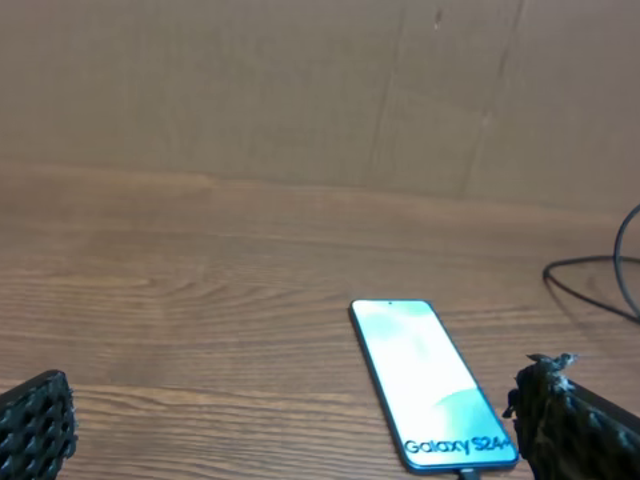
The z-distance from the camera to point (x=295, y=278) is 421 mm.
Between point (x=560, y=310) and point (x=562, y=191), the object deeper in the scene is point (x=562, y=191).
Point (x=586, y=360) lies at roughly 382 mm from the camera.
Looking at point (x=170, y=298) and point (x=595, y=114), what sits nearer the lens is point (x=170, y=298).
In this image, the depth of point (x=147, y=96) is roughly 543 mm.
